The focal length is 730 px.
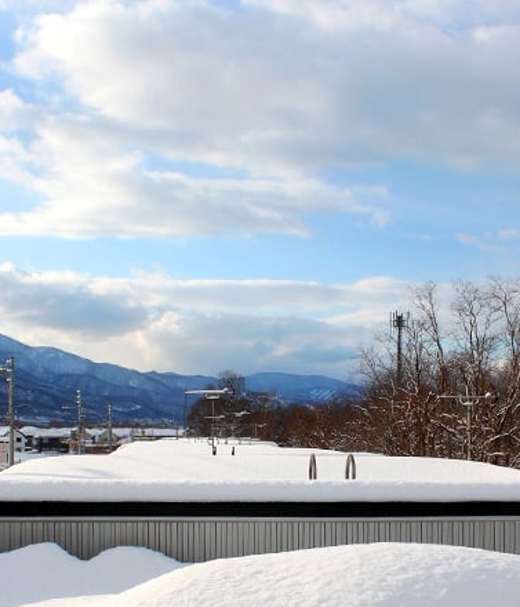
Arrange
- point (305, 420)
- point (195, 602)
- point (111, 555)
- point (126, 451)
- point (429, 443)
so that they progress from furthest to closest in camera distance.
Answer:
point (305, 420), point (429, 443), point (126, 451), point (111, 555), point (195, 602)

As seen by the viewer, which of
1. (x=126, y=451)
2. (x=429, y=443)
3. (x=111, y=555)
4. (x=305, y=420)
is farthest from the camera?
(x=305, y=420)

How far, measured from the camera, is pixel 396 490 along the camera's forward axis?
29.2ft

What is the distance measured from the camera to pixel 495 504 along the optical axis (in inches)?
351

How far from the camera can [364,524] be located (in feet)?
28.9

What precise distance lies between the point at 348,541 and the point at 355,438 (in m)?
37.1

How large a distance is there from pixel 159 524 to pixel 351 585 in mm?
5274

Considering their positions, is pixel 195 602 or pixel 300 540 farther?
pixel 300 540

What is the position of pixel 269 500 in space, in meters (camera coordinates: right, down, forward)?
(0.12, 2.41, 8.88)

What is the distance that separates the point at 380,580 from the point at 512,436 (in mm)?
28098

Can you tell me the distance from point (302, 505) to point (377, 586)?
4.93 m

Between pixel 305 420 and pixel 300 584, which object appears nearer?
pixel 300 584

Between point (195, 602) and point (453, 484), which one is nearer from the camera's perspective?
point (195, 602)

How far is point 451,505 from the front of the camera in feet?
29.2

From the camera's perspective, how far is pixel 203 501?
8899 millimetres

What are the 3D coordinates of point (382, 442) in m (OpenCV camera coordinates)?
(6.59, 7.46, 38.77)

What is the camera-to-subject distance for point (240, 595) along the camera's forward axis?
13.6 feet

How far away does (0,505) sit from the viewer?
8949 millimetres

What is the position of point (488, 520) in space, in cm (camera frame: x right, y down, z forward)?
(285, 271, 888)

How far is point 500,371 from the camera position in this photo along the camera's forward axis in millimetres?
33971

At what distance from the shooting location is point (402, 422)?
35179mm

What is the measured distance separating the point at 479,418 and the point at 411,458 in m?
12.8

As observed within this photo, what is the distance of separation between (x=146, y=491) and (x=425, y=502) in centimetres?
343
